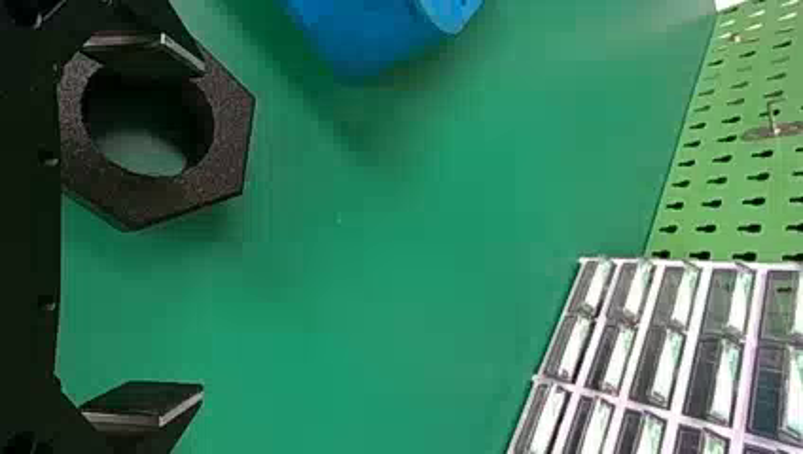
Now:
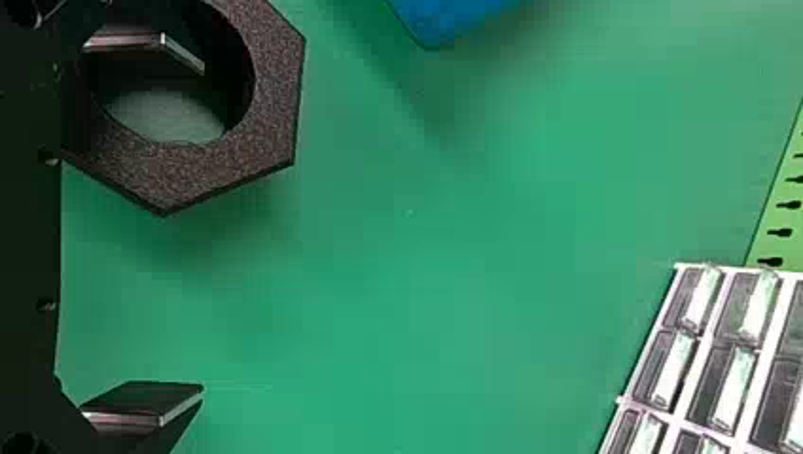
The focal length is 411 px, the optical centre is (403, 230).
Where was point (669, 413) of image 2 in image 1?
[572, 383]
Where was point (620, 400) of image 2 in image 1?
[535, 377]
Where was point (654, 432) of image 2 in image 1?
[559, 400]
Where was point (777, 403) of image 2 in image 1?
[649, 365]
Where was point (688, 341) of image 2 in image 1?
[586, 322]
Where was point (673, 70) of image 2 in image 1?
[568, 95]
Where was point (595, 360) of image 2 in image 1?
[512, 343]
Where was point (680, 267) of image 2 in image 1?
[583, 261]
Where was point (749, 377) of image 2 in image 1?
[630, 347]
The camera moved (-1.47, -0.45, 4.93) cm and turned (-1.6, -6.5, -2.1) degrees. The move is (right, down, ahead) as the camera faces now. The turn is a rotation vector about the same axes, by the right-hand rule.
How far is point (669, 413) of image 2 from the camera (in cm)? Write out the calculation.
Match in image 1: (572, 383)
Lens distortion: small
Without the rotation = (572, 383) rotated by (1.6, 6.5, 2.1) degrees = (621, 385)
Shift in x = 621 - 669 = -48 px
Pixels from centre = 621 - 403 = 218 px
Depth = (focal length × move right - pixels from centre × move ahead) / shift = (411 × (-1.47) - 218 × 4.93) / (-48) = (-604.17 - 1074.74) / (-48) = -1678.91 / (-48) = 35.0 cm
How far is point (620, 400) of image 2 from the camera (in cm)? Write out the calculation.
Match in image 1: (535, 377)
Lens distortion: small
Without the rotation = (535, 377) rotated by (1.6, 6.5, 2.1) degrees = (581, 376)
Shift in x = 581 - 620 = -39 px
Pixels from centre = 581 - 403 = 178 px
Depth = (focal length × move right - pixels from centre × move ahead) / shift = (411 × (-1.47) - 178 × 4.93) / (-39) = (-604.17 - 877.54) / (-39) = -1481.71 / (-39) = 38.0 cm
